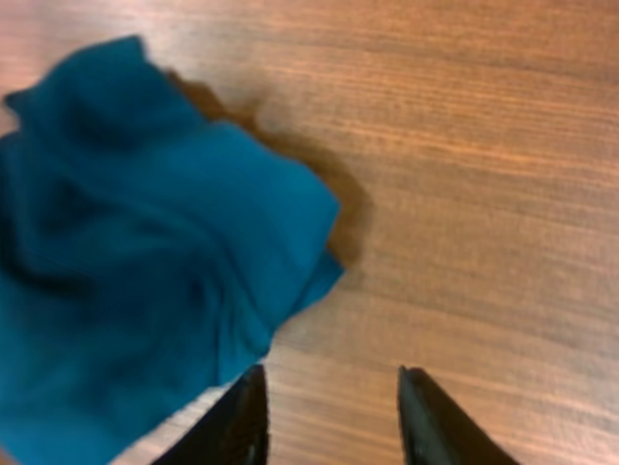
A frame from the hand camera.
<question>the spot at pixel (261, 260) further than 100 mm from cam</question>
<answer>Yes.</answer>
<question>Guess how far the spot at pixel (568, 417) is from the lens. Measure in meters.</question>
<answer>Approximately 0.223 m.</answer>
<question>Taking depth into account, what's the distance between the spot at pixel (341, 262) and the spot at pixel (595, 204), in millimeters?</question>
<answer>Approximately 139 mm.</answer>
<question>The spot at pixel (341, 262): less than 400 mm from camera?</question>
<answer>Yes.</answer>
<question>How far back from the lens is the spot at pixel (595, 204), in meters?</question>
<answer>Approximately 0.203 m.</answer>
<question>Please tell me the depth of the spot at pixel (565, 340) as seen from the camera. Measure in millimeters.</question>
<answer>Approximately 217 mm.</answer>
